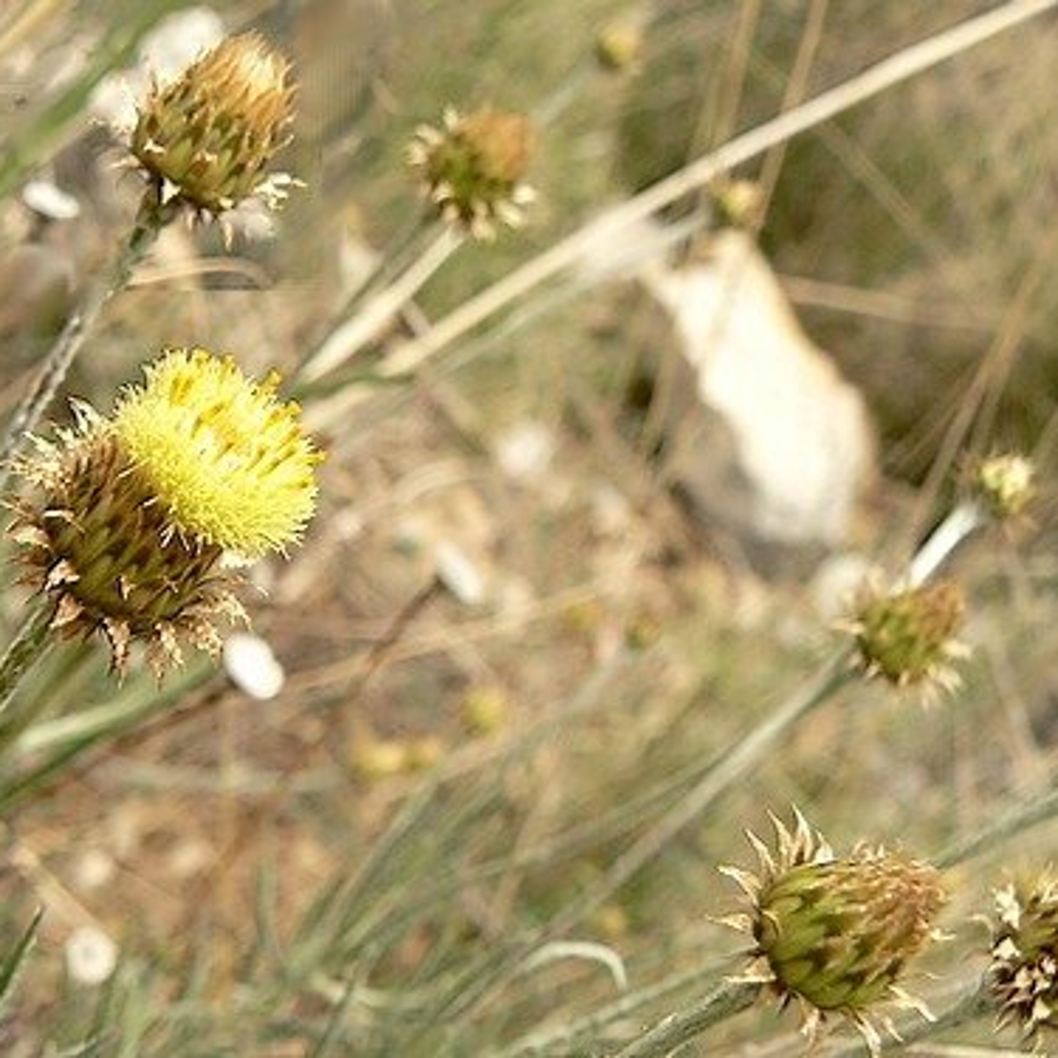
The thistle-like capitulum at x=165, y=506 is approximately 1.6 cm in width.
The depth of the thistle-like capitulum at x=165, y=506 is 18.1 cm.
